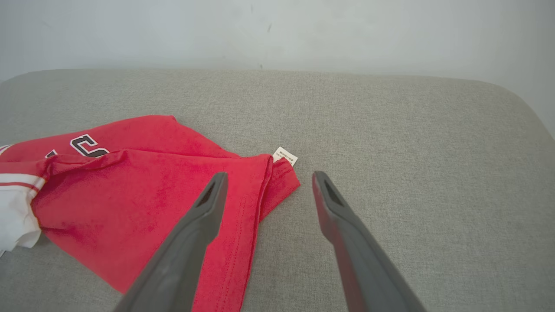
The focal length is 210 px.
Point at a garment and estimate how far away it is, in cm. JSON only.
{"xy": [122, 176], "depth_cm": 23.5}
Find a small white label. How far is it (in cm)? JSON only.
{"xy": [282, 153], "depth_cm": 24.6}
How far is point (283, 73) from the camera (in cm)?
36.3
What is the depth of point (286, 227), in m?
0.21
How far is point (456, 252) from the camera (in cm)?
19.1
